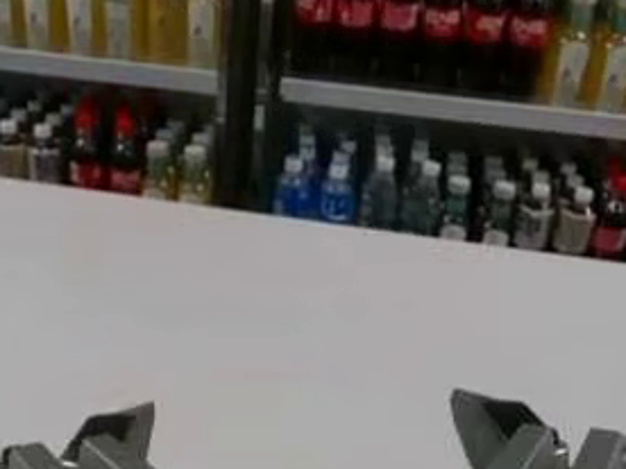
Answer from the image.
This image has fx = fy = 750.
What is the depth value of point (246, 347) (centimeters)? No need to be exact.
46cm

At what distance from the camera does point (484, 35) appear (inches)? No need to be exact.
49in

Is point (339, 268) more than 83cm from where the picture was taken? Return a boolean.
false

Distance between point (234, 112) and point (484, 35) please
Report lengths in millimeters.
429mm

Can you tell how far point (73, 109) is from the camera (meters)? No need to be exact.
1.49m

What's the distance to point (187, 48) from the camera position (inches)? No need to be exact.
51in

